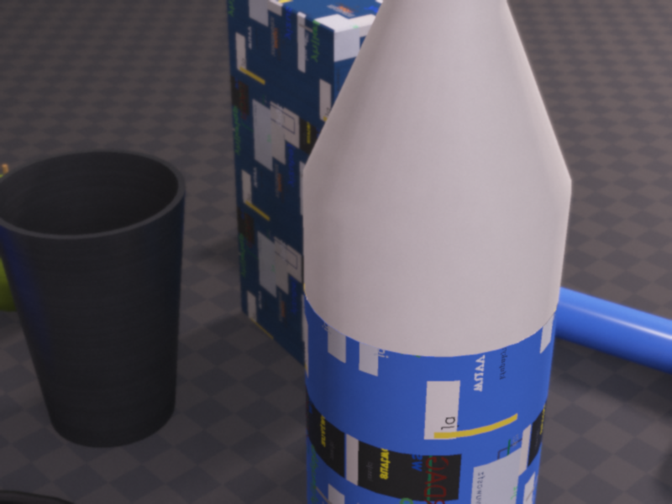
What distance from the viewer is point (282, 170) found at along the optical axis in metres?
0.515

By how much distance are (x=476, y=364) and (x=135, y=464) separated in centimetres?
23.2

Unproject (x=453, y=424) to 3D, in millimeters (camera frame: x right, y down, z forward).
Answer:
(33, 49, 319)

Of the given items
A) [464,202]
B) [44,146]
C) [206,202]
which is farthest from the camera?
[44,146]

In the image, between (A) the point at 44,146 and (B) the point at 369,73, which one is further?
(A) the point at 44,146

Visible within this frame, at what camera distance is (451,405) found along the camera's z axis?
31.5 centimetres

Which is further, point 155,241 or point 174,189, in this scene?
point 174,189

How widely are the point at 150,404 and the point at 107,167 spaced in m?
0.108

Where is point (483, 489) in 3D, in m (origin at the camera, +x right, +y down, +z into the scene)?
(0.044, 0.070, 0.335)

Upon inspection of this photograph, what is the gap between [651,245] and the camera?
661 mm

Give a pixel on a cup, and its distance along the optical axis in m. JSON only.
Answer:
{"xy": [97, 287], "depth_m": 0.451}

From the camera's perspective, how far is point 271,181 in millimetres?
528

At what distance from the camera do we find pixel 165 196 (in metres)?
0.497

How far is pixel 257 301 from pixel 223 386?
5.5cm

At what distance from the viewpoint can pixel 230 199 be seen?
71.1 centimetres

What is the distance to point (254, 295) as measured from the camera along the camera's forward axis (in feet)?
1.900

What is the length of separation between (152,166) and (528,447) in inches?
9.11

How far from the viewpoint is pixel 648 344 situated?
1.775 ft
